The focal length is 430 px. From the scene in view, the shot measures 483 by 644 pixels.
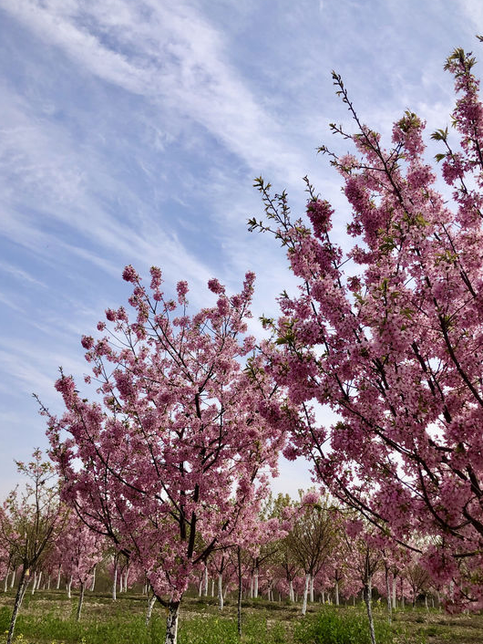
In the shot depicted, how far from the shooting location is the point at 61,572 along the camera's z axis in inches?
1624

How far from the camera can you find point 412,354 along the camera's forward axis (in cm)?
492

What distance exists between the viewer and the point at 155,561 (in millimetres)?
7721

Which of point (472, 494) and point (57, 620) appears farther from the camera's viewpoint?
point (57, 620)

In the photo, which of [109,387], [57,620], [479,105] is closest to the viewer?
[479,105]

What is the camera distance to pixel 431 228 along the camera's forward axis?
4.82 metres

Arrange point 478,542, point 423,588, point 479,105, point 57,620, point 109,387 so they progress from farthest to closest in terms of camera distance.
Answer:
1. point 423,588
2. point 57,620
3. point 109,387
4. point 479,105
5. point 478,542

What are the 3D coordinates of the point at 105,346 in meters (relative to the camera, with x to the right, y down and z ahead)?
(-3.21, 0.58, 10.25)

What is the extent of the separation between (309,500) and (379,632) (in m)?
7.67

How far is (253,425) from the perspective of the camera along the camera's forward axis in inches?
331

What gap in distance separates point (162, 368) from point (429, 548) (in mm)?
6963

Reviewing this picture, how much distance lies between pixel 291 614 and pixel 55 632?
42.2 feet

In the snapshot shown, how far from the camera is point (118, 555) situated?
28321 mm

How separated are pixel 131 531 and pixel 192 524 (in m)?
1.18

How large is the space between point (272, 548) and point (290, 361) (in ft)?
112

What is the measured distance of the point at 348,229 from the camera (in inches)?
228

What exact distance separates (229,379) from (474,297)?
5.49 meters

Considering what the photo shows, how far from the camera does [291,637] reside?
15.9 metres

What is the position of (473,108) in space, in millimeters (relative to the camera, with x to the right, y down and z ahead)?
(2769, -2542, 5097)

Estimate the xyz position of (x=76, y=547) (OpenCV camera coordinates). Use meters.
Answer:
(-9.89, 13.54, 25.58)

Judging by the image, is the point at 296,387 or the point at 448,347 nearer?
the point at 448,347

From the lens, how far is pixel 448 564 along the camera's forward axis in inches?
163

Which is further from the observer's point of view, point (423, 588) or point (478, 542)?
point (423, 588)
